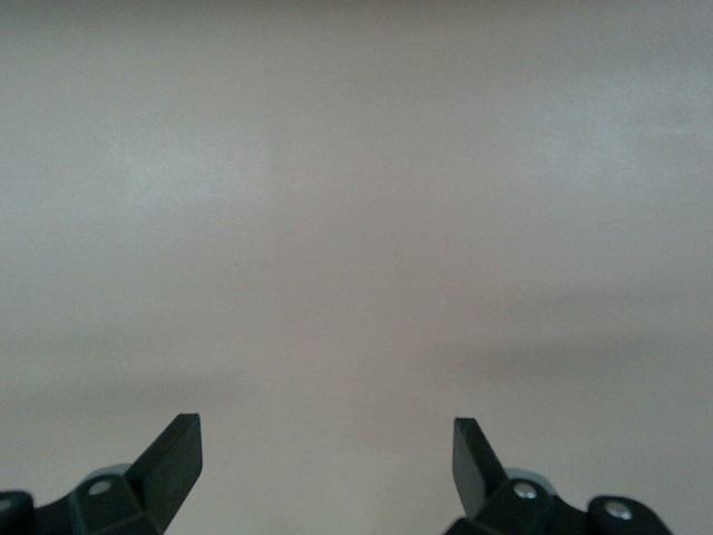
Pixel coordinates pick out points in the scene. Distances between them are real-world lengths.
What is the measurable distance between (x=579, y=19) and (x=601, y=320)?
0.367 m

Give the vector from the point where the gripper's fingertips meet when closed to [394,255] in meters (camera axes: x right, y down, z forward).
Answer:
(0.056, -0.077, 0.386)

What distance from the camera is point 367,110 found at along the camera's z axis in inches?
20.78

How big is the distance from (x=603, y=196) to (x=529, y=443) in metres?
0.333

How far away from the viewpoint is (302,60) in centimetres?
52.2

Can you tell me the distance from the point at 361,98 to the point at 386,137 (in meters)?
0.056

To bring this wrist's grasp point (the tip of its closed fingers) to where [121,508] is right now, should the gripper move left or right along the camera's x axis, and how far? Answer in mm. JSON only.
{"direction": "left", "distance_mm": 45}

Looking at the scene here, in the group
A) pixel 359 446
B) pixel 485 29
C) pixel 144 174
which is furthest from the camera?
pixel 359 446

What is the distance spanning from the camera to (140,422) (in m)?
0.592

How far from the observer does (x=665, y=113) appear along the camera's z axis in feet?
1.692

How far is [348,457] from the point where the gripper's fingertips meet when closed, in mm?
468

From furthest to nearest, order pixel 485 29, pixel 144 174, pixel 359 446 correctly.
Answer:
pixel 359 446 > pixel 144 174 > pixel 485 29

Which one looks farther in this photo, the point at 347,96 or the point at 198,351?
the point at 198,351

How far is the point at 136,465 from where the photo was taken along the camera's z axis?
11.7 cm

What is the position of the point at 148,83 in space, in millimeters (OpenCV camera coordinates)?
(-262, -232, 532)

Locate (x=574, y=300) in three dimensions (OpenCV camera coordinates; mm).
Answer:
(274, 40, 548)

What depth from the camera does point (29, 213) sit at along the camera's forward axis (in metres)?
0.558

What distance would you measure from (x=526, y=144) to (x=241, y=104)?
355 mm

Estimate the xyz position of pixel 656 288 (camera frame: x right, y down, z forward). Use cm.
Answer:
(37.7, 2.4, 54.1)

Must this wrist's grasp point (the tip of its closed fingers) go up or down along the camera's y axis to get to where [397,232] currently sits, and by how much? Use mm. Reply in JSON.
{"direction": "up", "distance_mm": 106}

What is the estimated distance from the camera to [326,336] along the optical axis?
1.862 ft

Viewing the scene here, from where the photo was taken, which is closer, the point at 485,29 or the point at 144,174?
the point at 485,29

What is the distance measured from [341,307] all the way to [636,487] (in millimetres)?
463

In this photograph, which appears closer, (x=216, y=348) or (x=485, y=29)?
(x=485, y=29)

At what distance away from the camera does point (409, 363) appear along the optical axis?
0.567 metres

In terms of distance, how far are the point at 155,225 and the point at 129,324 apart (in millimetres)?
139

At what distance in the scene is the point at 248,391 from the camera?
58.1cm
